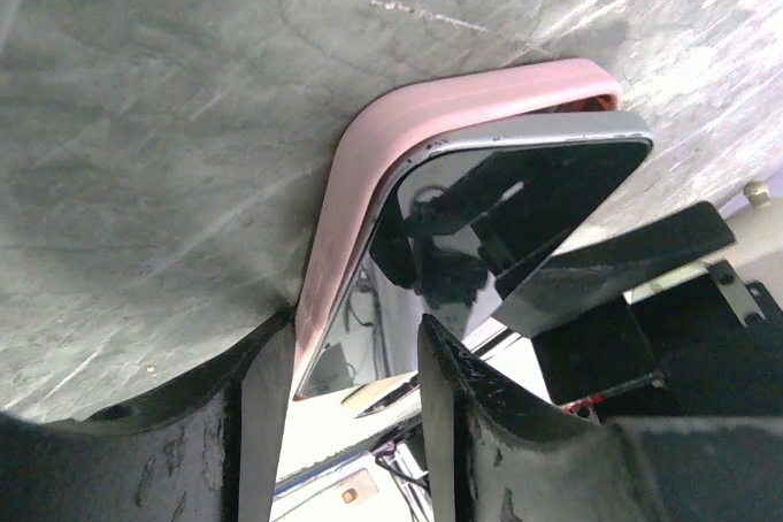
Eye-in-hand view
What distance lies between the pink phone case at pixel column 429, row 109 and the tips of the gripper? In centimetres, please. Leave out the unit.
8
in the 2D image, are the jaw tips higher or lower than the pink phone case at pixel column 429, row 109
lower
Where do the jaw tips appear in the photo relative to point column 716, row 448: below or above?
above
